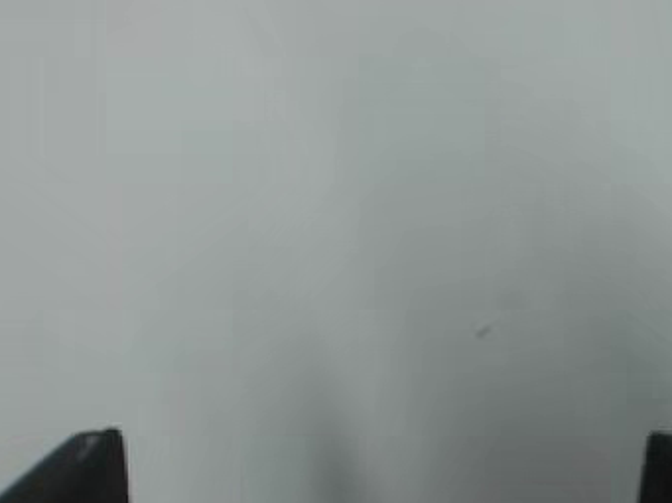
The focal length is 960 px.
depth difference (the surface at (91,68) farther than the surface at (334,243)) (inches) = 2.1
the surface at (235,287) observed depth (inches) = 10.5
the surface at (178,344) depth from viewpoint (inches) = 10.4
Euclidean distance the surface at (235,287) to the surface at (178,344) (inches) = 0.9
